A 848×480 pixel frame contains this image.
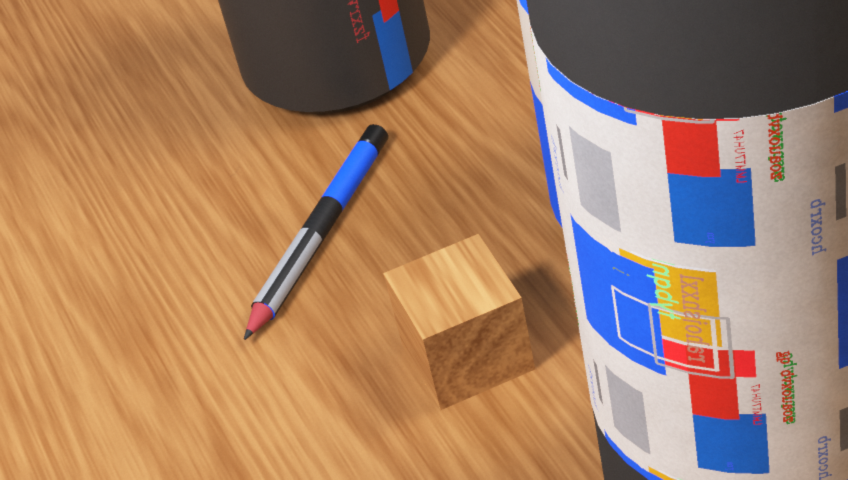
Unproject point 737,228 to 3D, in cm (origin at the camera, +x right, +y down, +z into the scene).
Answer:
(5.7, -0.2, 32.9)

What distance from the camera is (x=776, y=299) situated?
0.341 meters

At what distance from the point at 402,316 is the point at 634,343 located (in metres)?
0.119

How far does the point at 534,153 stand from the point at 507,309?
9.3 cm

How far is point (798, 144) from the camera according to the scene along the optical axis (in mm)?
315

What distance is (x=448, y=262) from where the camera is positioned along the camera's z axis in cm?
47.4

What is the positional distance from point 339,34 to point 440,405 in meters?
0.131

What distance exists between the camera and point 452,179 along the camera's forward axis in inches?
21.23

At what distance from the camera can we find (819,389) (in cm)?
36.1

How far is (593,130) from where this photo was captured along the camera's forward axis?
0.329 meters

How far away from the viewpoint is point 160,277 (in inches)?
20.87

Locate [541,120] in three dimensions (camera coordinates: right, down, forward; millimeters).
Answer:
(32, -32, 484)

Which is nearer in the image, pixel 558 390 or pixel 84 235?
pixel 558 390

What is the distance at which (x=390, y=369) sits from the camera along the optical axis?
488mm

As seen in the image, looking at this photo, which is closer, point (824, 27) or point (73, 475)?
point (824, 27)

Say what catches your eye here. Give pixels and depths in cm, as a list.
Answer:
- pen [316,228]: 52.4 cm

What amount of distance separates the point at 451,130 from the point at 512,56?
3.8 cm

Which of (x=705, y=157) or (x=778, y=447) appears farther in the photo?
(x=778, y=447)
